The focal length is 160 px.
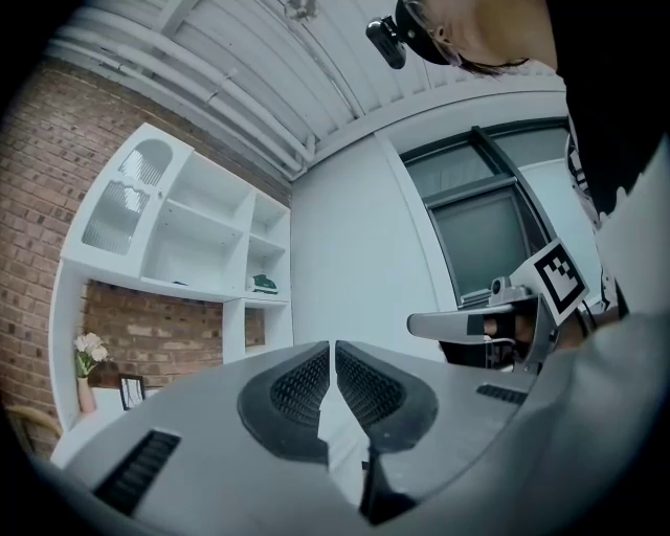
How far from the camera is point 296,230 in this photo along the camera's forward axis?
146.3 cm

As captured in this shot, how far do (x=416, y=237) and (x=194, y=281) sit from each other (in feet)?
4.059

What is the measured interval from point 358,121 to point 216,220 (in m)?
1.597

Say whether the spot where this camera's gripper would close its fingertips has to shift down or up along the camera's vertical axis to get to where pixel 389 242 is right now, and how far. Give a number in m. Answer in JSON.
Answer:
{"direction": "up", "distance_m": 0.201}

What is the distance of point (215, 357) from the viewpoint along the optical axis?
0.654 meters

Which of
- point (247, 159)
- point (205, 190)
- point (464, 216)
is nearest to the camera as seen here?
point (205, 190)

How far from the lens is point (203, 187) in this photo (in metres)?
0.705

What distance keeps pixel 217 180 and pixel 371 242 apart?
3.291 ft

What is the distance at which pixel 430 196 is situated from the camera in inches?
43.04

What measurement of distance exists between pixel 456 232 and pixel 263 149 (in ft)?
5.755

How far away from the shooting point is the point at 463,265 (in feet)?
3.173

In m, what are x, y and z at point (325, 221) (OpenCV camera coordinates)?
(-0.084, -0.372, 1.300)

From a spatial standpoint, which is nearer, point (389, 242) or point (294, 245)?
point (389, 242)

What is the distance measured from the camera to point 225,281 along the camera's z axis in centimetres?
71.4

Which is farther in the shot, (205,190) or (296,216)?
(296,216)

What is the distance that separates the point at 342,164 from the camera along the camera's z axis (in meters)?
1.370

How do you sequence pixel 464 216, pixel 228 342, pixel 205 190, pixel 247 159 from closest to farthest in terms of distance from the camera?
pixel 228 342 < pixel 205 190 < pixel 464 216 < pixel 247 159

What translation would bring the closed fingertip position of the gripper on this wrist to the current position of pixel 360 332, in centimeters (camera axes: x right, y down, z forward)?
(14.9, 35.8, 81.3)

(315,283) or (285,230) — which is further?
(315,283)

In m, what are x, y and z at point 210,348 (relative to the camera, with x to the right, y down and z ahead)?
(-0.655, 0.437, 0.654)

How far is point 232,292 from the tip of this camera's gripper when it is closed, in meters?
0.658

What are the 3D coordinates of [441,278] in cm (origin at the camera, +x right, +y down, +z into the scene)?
(56.3, 7.1, 74.7)

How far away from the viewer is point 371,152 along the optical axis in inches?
48.40

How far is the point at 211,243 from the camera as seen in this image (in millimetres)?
744

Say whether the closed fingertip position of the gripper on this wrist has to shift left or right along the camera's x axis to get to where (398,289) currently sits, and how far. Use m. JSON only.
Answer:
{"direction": "right", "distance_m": 0.357}

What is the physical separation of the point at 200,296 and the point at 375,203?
1.183 m

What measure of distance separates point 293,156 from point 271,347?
1720 millimetres
